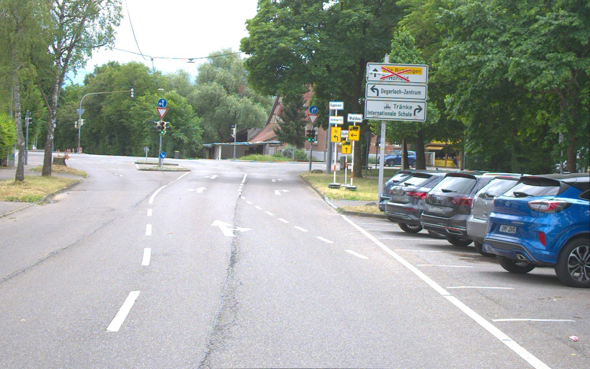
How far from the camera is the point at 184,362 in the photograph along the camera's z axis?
8.14 metres

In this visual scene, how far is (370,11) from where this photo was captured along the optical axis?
5380 cm

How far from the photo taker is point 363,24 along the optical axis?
178 ft

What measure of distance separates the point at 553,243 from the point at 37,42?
27.4 m

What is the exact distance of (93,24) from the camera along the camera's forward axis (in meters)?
44.2

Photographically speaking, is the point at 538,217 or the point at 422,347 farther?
the point at 538,217

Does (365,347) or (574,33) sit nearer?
(365,347)

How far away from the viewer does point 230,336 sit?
9.46 meters

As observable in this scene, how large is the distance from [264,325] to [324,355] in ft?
5.05

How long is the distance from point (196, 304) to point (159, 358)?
310 cm

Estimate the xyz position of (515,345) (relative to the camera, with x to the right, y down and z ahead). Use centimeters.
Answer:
(188, 138, 890)

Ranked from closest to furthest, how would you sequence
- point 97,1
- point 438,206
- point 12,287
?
point 12,287 → point 438,206 → point 97,1

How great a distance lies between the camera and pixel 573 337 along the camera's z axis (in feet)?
31.2

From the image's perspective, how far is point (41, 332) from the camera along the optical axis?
9.64 metres

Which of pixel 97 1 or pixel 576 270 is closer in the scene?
pixel 576 270

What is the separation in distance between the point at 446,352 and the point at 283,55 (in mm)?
46834

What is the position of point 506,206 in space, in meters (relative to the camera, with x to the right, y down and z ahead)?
(2.96, 0.35, 14.63)

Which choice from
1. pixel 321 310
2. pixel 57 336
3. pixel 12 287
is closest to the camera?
pixel 57 336

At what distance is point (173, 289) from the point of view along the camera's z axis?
12.8 metres

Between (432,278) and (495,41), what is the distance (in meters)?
15.0

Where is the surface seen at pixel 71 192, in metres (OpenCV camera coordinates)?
(-8.00, 0.41, 38.03)

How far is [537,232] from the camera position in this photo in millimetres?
13843

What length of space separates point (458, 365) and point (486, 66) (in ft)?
77.8
